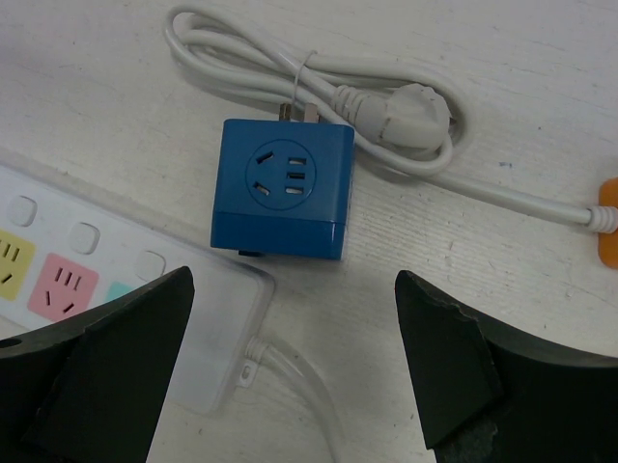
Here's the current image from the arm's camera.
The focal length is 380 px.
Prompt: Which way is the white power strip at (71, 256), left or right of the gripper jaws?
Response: Left

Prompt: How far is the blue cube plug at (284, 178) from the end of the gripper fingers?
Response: 4 cm

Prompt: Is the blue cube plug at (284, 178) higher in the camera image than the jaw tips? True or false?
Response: True

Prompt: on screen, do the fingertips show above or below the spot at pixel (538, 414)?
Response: Above

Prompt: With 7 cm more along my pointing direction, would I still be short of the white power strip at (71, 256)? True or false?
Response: False

